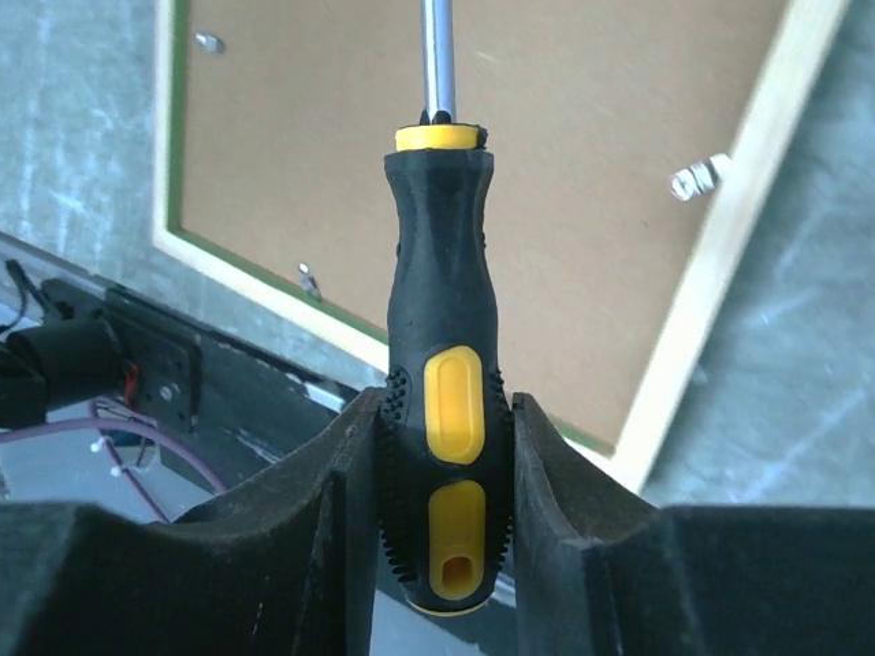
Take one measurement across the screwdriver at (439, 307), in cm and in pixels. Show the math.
True size: about 2.1 cm
Opposite edges: (388, 307), (495, 307)
Apparent size = 495 - 388 = 107 px
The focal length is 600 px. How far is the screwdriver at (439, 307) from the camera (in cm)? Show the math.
Depth = focal length * true size / apparent size = 600 * 2.1 / 107 = 11.8 cm
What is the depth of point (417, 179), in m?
0.109
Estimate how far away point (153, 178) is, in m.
0.398
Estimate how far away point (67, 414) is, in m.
0.487
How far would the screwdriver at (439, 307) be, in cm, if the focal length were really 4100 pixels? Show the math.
Depth = focal length * true size / apparent size = 4100 * 2.1 / 107 = 80.5 cm
